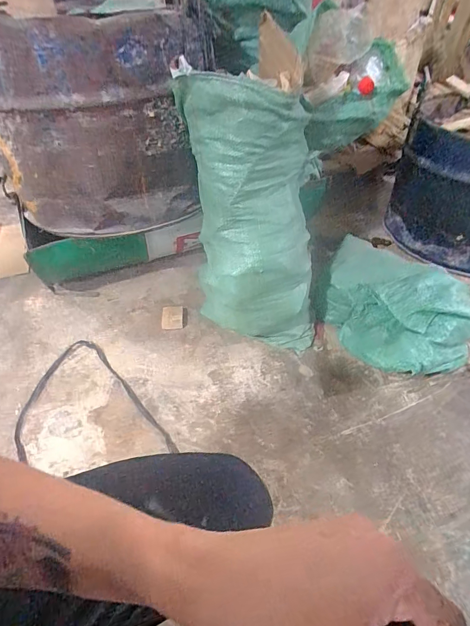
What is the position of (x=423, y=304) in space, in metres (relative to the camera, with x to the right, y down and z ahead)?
(0.450, -0.020, 0.861)

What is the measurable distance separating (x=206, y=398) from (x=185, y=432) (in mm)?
96

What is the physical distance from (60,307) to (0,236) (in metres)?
0.492

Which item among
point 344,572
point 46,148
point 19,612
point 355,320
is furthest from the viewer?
point 355,320

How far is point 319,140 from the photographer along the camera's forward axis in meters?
0.850

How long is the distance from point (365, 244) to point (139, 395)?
2.519ft

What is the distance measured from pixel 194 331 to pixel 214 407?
24.8 centimetres

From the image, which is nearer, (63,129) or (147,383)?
(63,129)

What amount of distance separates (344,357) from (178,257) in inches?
25.32

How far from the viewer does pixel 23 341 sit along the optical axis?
3.348 ft

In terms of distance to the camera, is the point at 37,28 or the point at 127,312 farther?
the point at 127,312

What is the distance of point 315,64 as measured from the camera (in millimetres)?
745

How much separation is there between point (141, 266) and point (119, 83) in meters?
0.594

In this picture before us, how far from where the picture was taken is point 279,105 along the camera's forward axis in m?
0.632

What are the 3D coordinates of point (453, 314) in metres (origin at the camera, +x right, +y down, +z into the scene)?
(0.519, 0.004, 0.857)

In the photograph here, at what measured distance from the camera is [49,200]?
90.1cm

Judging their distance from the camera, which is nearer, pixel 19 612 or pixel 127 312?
pixel 19 612

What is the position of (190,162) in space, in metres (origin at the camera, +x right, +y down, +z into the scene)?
(-0.106, -0.359, 0.862)

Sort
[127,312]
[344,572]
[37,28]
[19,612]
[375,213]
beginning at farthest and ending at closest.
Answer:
[375,213] → [127,312] → [37,28] → [19,612] → [344,572]

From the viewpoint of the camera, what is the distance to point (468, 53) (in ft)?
6.206

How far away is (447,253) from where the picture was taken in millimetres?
1199

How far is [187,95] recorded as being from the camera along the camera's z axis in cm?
69.1

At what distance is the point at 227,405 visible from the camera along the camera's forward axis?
0.861 metres
